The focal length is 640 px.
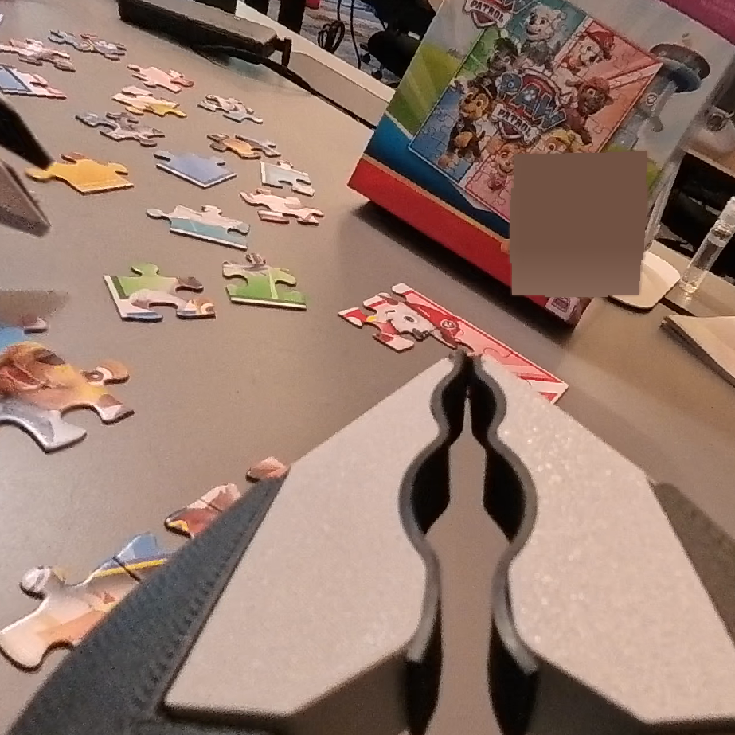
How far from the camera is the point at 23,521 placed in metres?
0.198

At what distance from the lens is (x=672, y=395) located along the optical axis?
0.380 m

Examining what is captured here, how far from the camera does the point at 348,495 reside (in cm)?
9.2

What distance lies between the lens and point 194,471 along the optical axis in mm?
230

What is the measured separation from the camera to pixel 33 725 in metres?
0.067

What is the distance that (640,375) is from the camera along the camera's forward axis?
38.8 centimetres

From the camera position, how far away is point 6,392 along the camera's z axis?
0.237 metres

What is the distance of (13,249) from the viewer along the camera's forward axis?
0.309 m

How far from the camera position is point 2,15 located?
558 mm
